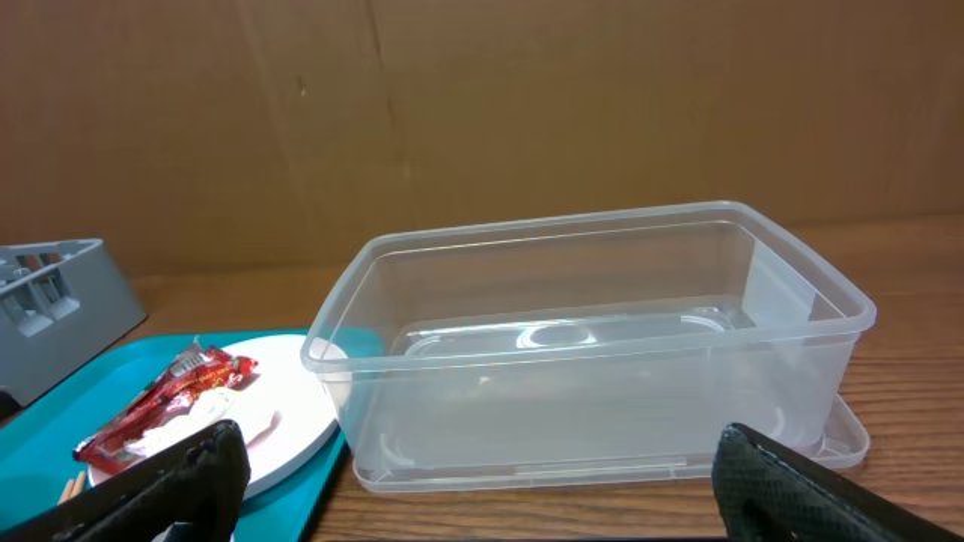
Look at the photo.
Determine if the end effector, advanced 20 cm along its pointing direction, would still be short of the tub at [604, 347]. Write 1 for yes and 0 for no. 0
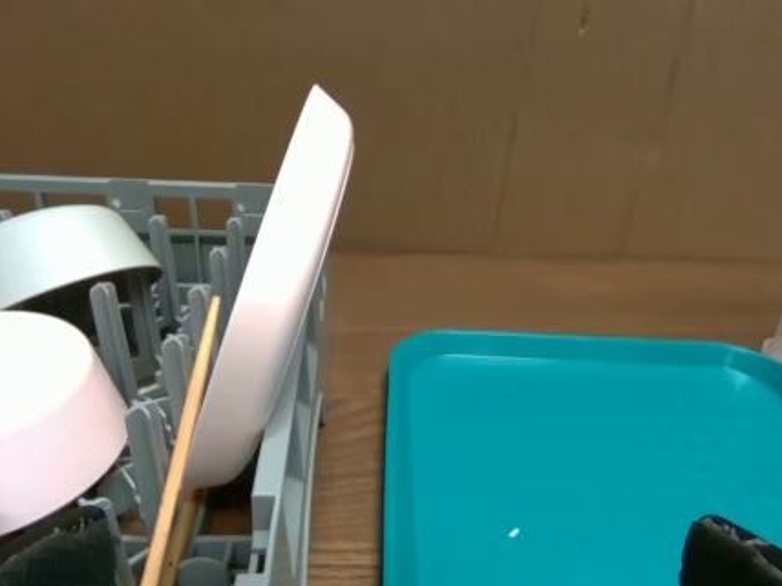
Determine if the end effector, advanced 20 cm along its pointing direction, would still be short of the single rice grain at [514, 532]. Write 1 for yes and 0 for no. 0
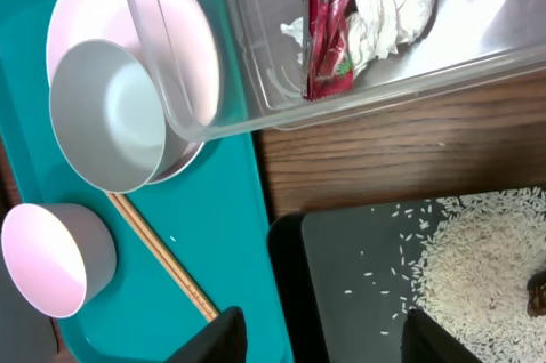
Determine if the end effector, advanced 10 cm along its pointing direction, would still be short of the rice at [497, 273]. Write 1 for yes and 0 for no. 1
